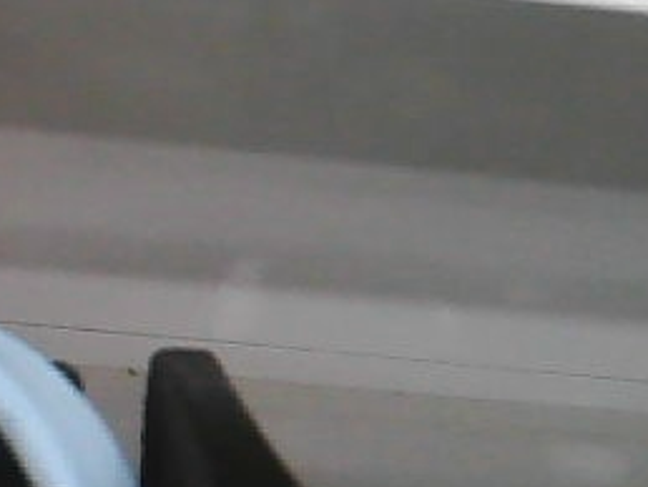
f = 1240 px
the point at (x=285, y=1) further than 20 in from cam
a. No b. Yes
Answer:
b.
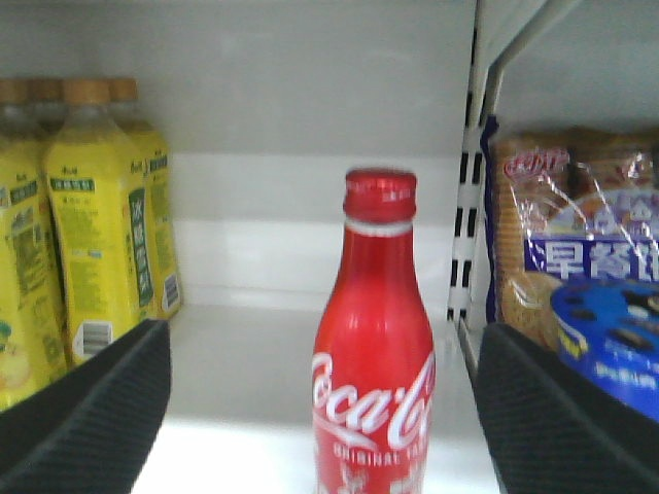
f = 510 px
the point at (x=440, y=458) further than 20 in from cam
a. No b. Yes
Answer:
a.
